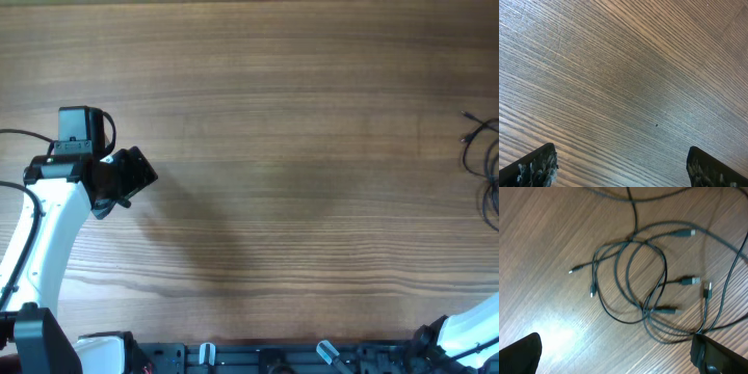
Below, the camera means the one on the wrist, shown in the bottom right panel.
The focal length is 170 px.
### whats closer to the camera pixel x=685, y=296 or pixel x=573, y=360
Pixel x=685, y=296

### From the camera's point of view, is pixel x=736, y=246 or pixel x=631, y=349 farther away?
Pixel x=631, y=349

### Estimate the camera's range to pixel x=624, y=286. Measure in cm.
32.2cm

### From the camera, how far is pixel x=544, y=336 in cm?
36.3cm

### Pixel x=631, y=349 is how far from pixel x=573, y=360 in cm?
13.1cm

